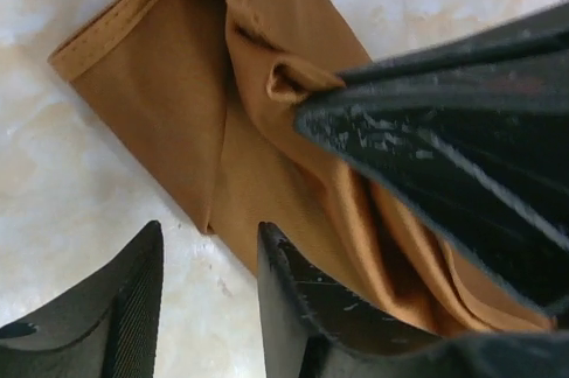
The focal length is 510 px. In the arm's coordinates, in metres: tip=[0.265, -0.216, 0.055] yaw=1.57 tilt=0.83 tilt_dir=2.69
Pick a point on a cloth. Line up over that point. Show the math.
Cloth: at (179, 70)
Spot straight below the gripper: (163, 209)
Gap right in the picture ≈ 0.002 m
Gap up in the picture ≈ 0.049 m
Picture right, in the arm's axes = (cos(yaw), sin(yaw)) = (cos(1.57), sin(1.57)) = (0.001, 1.000)
Picture up, in the arm's axes = (-sin(yaw), cos(yaw)) = (-1.000, 0.001)
Move = gap right × picture right + gap up × picture up = 0.002 × (0.001, 1.000) + 0.049 × (-1.000, 0.001) = (-0.049, 0.002) m
New position = tip + move = (0.265, -0.216) + (-0.049, 0.002) = (0.216, -0.214) m
Distance to move = √((-0.049)² + 0.002²) = 0.049 m
Lined up already (within 0.02 m)? 0.049 ≥ 0.02, so no
